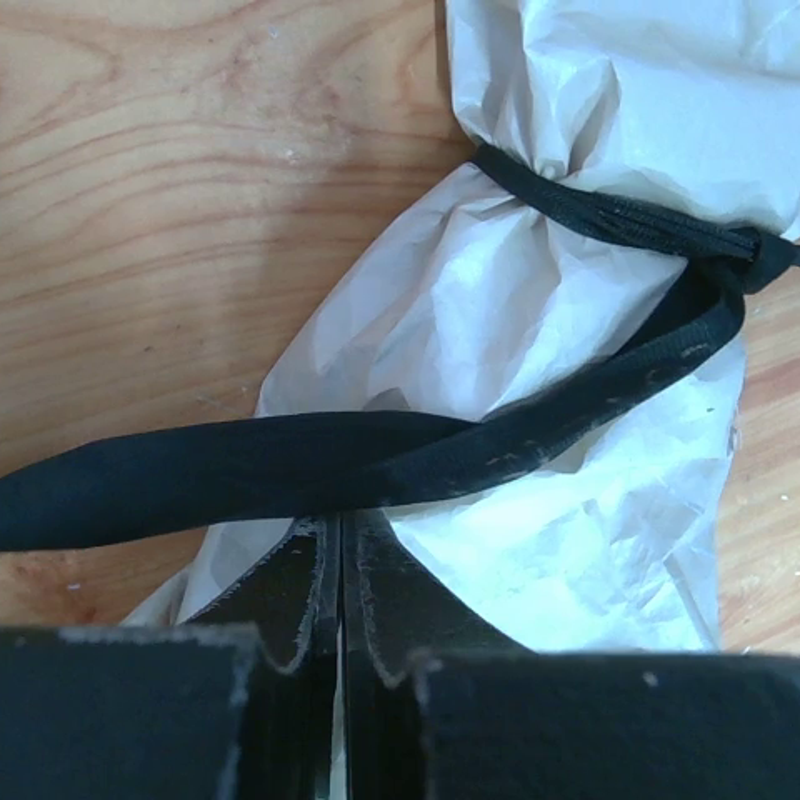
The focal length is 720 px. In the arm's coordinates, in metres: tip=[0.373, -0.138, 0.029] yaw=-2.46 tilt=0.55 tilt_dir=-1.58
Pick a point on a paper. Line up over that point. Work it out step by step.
Paper: pixel (720, 109)
Where the gripper would land: (309, 444)
Offset right in the image ≈ 0.060 m
Offset up in the image ≈ 0.074 m
Image right, in the arm's axes = (cos(yaw), sin(yaw)) = (cos(-2.46), sin(-2.46)) = (-0.777, -0.630)
Image up, in the arm's axes = (-sin(yaw), cos(yaw)) = (0.630, -0.777)
Move = offset right · image right + offset up · image up = 0.060 · (-0.777, -0.630) + 0.074 · (0.630, -0.777) = (0.000, -0.095) m
Goal = tip + move = (0.373, -0.138) + (0.000, -0.095) = (0.373, -0.233) m
Length of the move = √(0.000² + (-0.095)²) = 0.095 m
Lined up before moving (within 0.02 m)? 0.095 ≥ 0.02, so no
